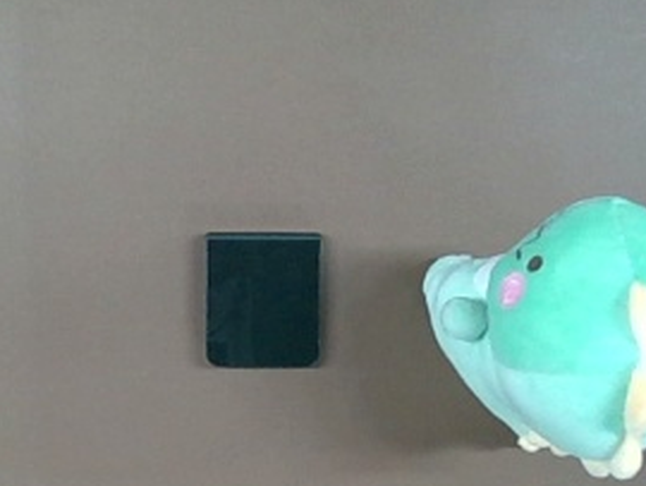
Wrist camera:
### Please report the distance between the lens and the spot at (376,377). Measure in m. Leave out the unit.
0.603

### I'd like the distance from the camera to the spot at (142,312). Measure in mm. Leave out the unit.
585

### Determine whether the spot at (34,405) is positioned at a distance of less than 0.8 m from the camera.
Yes

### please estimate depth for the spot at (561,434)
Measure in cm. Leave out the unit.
45.9

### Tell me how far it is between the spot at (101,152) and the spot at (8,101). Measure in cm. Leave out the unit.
6.6

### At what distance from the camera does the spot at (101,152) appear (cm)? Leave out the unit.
57.7

